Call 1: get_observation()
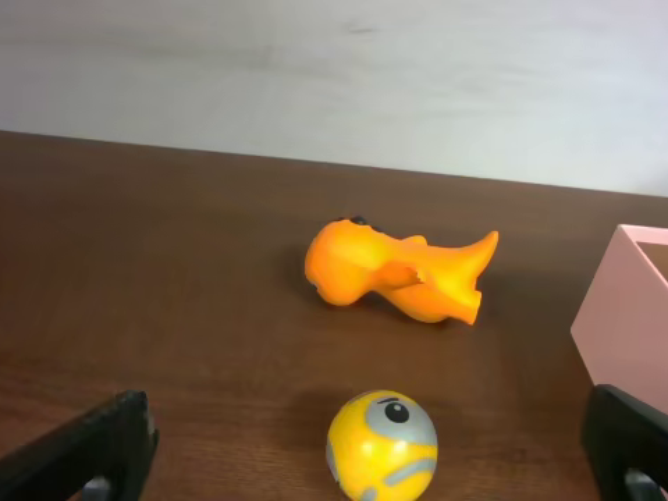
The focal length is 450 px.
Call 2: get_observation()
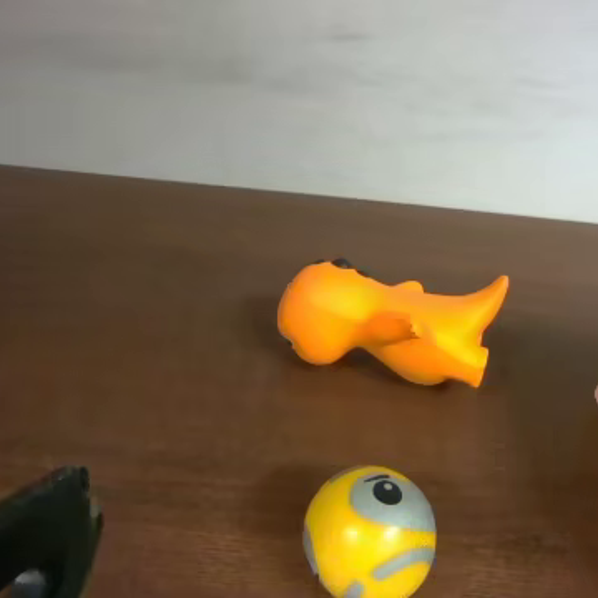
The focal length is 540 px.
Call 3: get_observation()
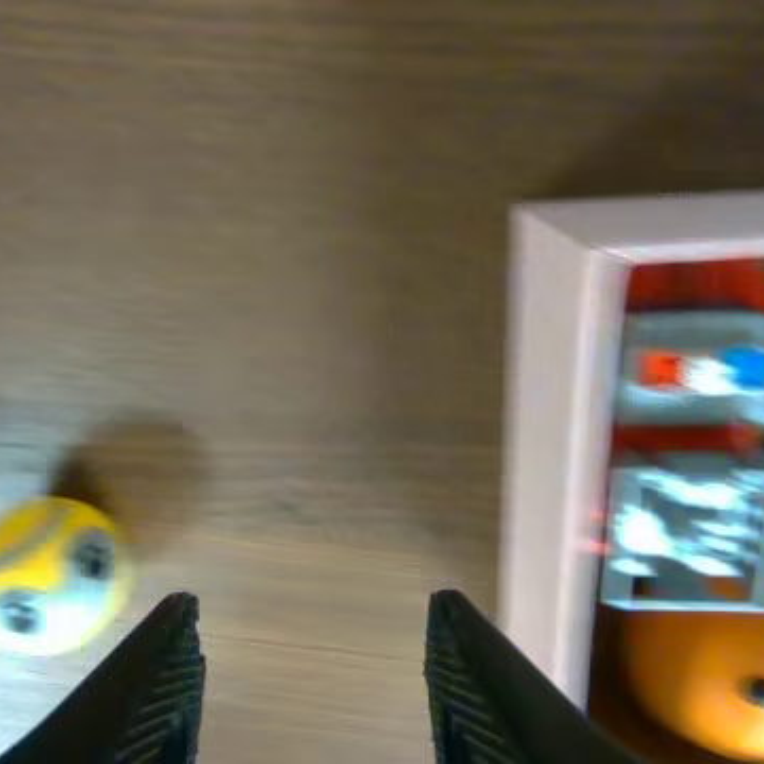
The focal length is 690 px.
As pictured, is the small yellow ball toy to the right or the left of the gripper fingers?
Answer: left
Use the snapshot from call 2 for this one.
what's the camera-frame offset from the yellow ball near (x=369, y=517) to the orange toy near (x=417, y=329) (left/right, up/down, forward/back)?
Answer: right by 1.2 in, up by 2.8 in, forward by 4.0 in
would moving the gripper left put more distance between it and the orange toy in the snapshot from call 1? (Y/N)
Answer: Y
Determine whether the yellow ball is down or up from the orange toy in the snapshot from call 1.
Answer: down
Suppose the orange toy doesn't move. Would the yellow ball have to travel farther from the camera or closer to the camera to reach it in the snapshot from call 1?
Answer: farther
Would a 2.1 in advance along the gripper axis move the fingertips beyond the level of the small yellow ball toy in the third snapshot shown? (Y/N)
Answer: N
